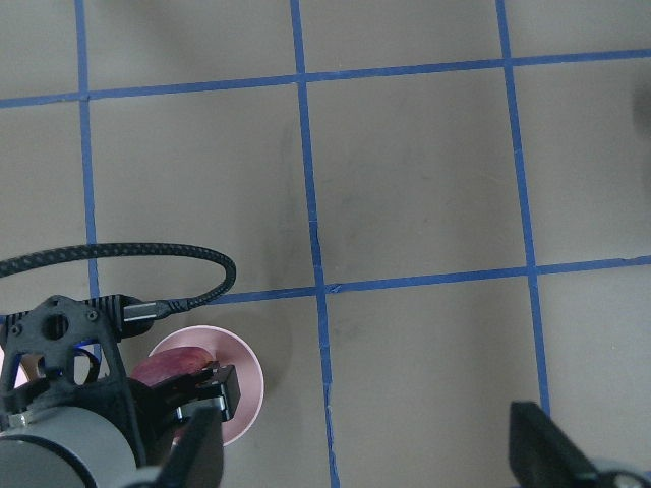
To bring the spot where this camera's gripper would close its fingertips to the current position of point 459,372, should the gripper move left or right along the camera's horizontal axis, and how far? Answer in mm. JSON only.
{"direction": "right", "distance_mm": 132}

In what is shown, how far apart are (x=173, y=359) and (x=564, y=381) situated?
41.2cm

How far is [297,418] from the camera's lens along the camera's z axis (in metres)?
0.508

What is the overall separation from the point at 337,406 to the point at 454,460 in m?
0.139

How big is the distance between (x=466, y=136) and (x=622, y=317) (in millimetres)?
266

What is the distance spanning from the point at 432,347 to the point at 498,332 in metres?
0.075

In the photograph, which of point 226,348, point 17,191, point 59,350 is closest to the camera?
point 59,350

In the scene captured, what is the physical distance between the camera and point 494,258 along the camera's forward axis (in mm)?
524

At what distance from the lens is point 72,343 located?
266 mm

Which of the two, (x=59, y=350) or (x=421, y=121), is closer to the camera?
(x=59, y=350)

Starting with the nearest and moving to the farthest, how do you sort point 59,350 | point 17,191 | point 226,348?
point 59,350
point 226,348
point 17,191

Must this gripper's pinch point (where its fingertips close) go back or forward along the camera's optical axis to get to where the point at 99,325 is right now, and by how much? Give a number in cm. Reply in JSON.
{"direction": "forward", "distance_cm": 11.9}

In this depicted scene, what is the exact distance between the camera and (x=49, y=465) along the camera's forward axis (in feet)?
0.648

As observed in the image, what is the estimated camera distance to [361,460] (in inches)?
19.96

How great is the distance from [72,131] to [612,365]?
649mm

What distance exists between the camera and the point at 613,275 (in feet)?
1.728

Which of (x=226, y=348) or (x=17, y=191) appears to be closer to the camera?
(x=226, y=348)

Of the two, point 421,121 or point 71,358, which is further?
point 421,121

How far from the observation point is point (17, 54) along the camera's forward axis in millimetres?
521

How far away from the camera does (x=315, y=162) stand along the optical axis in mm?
524

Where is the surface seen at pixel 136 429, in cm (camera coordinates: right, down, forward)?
(-10.5, 10.2, 26.1)

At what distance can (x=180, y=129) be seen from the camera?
1.711 ft

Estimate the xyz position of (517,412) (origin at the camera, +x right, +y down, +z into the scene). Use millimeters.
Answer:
(57, 50, 140)

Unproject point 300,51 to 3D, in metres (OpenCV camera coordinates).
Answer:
(-0.029, -0.219, 0.531)

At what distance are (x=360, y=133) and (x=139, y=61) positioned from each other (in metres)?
0.258

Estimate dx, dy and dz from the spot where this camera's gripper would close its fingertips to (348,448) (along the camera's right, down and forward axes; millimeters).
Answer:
(11, 161, 347)

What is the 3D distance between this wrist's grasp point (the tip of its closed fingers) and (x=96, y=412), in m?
0.166
